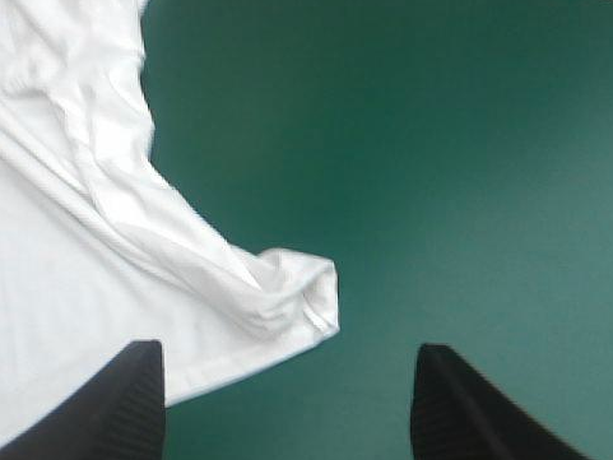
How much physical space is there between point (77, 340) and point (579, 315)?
0.36 metres

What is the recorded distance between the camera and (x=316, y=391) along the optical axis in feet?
1.42

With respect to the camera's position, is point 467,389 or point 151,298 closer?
point 467,389

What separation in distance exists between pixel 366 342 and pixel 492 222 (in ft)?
0.42

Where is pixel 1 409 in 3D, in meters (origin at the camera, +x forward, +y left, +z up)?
(0.457, 0.222, -0.131)

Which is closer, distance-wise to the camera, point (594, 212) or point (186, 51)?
point (594, 212)

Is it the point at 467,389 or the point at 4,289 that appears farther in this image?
the point at 4,289

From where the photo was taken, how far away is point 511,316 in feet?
1.43

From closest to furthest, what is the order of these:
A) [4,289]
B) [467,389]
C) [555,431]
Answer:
[467,389] < [555,431] < [4,289]

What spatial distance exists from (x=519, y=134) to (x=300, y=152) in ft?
0.56

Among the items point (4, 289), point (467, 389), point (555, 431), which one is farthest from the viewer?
point (4, 289)

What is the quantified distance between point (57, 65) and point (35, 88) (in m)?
0.03

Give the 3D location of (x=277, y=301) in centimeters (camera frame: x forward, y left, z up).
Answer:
(43.2, 2.0, -4.9)

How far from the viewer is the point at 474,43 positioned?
54.4cm

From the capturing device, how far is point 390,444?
1.349 feet

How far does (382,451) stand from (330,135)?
249mm

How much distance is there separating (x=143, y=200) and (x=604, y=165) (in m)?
0.35

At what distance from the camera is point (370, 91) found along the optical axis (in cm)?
53.7

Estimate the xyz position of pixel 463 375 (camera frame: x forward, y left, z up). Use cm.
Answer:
(10.6, -2.6, -2.4)

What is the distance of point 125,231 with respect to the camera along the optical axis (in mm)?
487

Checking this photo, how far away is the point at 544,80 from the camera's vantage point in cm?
51.7

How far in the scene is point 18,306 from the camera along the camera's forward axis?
1.610 ft

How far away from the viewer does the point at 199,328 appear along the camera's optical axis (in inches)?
18.23
